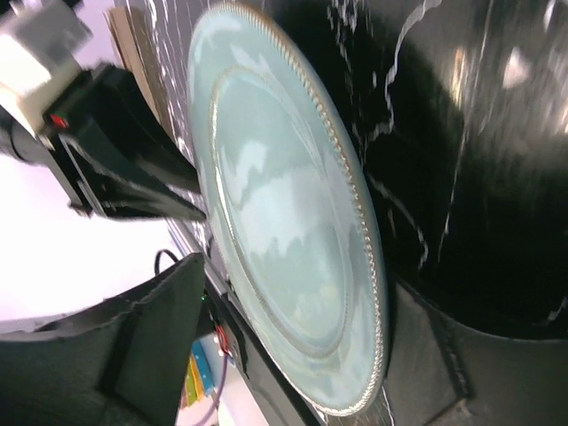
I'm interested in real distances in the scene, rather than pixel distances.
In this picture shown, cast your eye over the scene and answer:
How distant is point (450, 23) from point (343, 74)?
4.7cm

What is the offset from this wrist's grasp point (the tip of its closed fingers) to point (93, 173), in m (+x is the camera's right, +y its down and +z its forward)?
(-0.136, -0.050, 0.095)

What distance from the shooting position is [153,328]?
9.6 cm

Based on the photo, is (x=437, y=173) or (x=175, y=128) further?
(x=175, y=128)

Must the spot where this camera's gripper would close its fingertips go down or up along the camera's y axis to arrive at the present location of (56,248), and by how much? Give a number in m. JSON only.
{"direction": "down", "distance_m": 0.040}

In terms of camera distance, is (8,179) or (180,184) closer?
(180,184)

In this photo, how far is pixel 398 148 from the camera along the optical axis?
12.0 cm

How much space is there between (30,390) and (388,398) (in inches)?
6.43

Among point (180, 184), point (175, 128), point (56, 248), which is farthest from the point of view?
point (56, 248)

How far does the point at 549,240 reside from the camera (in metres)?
0.09

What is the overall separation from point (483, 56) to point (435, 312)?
2.56 inches

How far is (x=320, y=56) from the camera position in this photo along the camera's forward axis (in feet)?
0.46

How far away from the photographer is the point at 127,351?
0.08m

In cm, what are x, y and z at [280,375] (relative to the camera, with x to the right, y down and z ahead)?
(-0.7, 15.7, 34.2)

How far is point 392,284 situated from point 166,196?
0.20m

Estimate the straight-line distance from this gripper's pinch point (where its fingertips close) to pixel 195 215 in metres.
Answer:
0.16

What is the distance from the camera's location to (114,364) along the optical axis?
0.07 m

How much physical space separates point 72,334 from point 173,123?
0.38 metres

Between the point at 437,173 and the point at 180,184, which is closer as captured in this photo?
the point at 437,173

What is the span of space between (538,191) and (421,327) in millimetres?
45

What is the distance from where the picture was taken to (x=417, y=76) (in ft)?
0.34

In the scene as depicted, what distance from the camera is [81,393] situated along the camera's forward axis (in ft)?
0.21

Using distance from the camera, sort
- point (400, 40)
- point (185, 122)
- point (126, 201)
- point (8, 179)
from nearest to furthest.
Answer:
point (400, 40) < point (126, 201) < point (185, 122) < point (8, 179)

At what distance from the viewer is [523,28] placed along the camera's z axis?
0.08 m

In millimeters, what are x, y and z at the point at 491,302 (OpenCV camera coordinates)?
(62, 26, 106)

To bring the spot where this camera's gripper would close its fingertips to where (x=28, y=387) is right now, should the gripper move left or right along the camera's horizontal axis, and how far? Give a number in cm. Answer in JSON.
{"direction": "left", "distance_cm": 3.9}

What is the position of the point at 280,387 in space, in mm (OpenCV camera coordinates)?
(-7, 169, 342)
